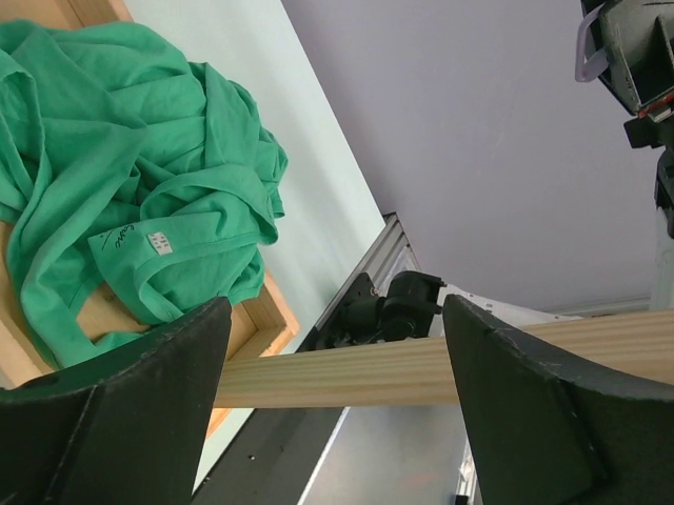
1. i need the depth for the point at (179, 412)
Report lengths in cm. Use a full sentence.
Seen from the camera, the point at (179, 412) lies at a depth of 10.3 centimetres.
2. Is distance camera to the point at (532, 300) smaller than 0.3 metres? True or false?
false
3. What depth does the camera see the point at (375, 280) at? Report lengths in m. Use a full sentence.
The depth of the point at (375, 280) is 0.734 metres.
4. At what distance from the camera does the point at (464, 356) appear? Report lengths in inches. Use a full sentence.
The distance from the camera to the point at (464, 356) is 4.9 inches.
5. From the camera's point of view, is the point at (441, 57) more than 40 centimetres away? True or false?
true
